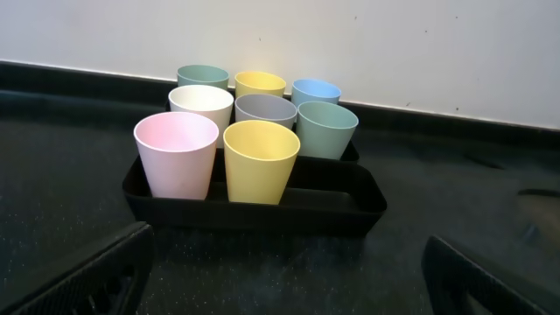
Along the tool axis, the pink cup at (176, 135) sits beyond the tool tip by 19.5 cm.
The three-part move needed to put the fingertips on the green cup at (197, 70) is 13.9 cm left, 0.2 cm up and 36.0 cm forward.
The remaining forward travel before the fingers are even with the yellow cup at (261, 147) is 20.5 cm.
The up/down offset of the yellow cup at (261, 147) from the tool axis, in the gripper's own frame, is 5.1 cm down.
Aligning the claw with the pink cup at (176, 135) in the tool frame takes 11.4 cm left and 3.5 cm down.
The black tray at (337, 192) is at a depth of 35.7 cm.
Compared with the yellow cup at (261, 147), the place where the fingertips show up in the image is lower.
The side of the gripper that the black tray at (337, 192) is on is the right.
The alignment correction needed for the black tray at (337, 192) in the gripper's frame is 6.5 cm right and 12.4 cm down.
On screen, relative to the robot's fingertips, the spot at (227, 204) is higher.
